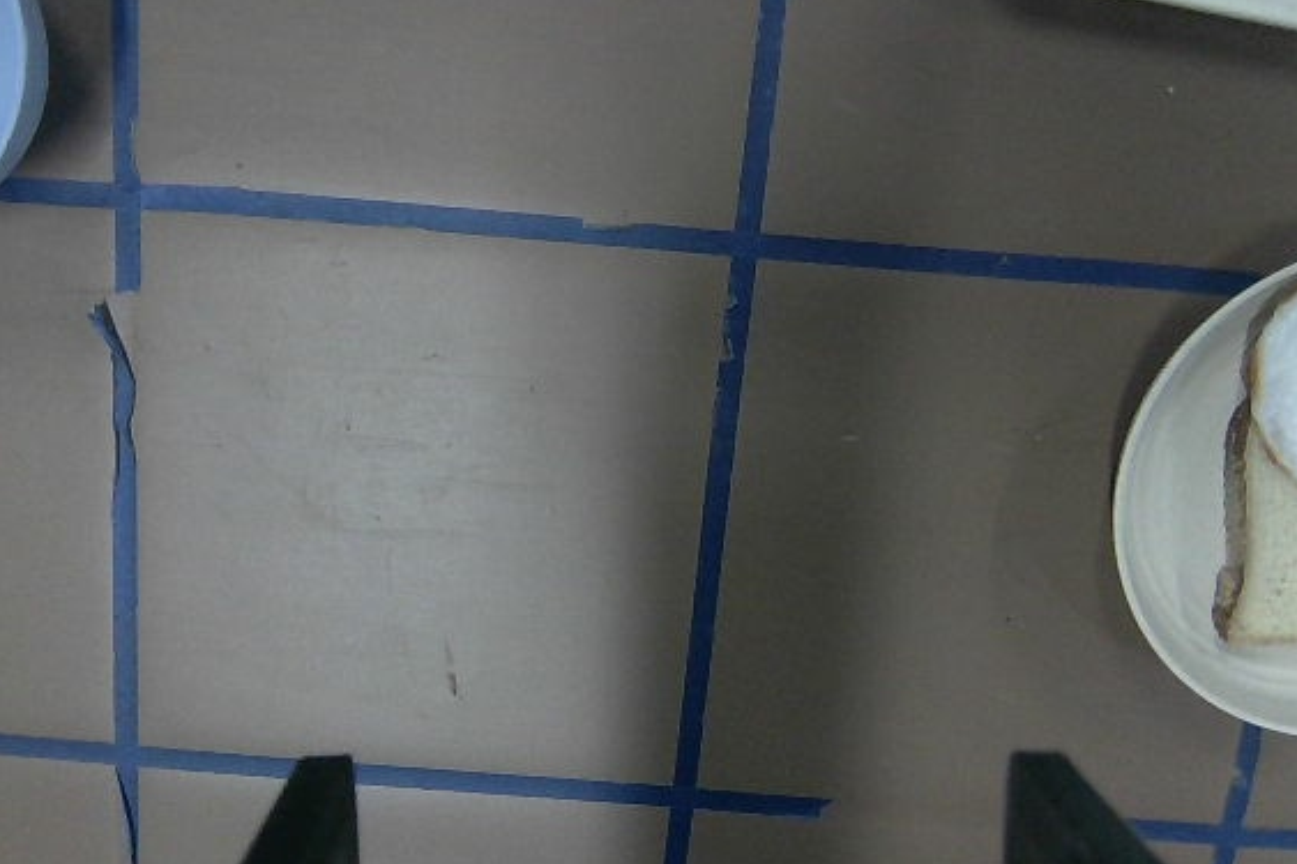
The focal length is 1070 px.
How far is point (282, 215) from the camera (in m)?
0.414
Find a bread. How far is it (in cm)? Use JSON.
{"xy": [1265, 602], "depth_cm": 42.6}
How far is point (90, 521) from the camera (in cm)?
43.8
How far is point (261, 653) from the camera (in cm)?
44.9
